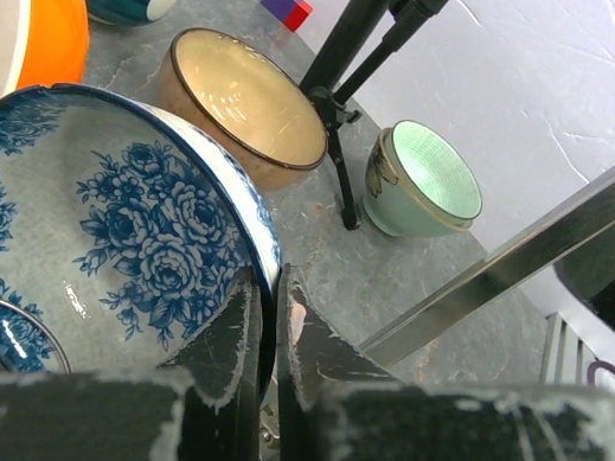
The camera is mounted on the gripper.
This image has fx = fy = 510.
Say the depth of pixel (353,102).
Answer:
The depth is 26.0 inches.
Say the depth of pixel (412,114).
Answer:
The depth is 26.3 inches.
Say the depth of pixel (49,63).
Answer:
The depth is 7.1 inches.
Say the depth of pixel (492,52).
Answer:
The depth is 24.0 inches.
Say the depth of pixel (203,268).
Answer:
The depth is 6.9 inches.
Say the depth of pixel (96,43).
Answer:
The depth is 14.8 inches.
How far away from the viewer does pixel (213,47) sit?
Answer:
About 14.5 inches from the camera.
